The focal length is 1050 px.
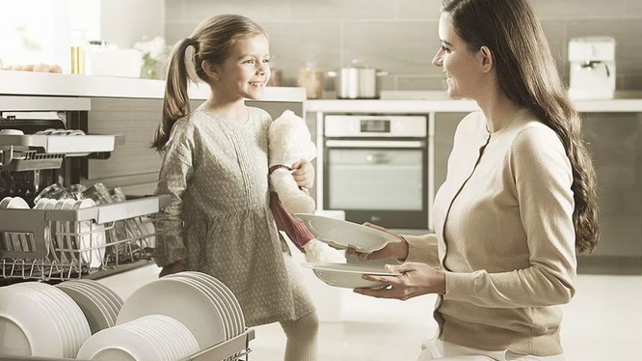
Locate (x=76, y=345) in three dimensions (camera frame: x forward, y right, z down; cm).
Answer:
(181, -42, 28)

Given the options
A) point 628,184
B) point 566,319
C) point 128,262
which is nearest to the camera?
point 128,262

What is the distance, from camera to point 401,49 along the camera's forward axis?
20.8 ft

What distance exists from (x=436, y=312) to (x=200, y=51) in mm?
807

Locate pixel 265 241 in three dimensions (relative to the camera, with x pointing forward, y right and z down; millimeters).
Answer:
(2291, -121, 134)

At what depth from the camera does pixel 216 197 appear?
7.37ft

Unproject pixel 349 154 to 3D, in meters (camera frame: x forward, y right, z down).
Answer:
(5.65, 0.15, -0.14)

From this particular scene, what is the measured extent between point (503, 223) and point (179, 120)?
79 centimetres

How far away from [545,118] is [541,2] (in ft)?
14.7

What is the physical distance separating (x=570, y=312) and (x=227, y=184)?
272cm

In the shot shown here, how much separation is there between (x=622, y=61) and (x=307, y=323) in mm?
4146

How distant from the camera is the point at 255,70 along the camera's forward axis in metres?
2.32

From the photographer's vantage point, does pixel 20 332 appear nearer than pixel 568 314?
Yes

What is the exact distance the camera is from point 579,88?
567cm

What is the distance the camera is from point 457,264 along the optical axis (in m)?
1.89

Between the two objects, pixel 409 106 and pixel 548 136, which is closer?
pixel 548 136

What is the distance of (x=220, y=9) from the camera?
6.59 meters

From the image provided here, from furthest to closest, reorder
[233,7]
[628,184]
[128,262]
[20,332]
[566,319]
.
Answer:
[233,7] > [628,184] > [566,319] > [128,262] > [20,332]

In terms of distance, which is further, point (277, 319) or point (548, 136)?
point (277, 319)

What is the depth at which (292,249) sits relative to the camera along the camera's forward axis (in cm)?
414

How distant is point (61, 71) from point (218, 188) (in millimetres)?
719

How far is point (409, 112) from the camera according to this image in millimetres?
5553

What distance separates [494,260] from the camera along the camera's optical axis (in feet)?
5.97
